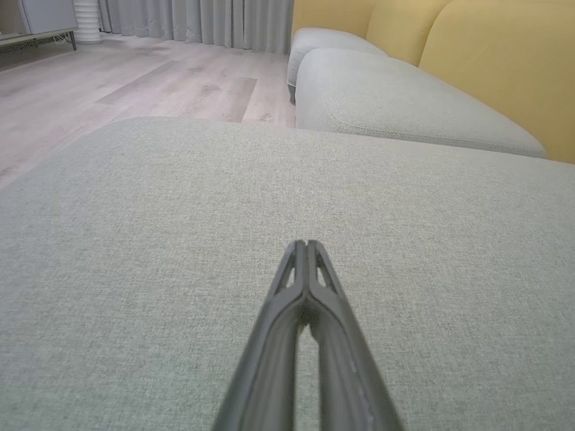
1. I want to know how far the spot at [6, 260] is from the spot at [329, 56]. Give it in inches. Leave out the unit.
48.7
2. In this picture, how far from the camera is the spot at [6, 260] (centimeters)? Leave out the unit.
19.8
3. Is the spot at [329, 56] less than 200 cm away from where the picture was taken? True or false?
True.
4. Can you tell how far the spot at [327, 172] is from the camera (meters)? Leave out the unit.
0.315
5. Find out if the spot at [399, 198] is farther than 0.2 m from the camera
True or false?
True.
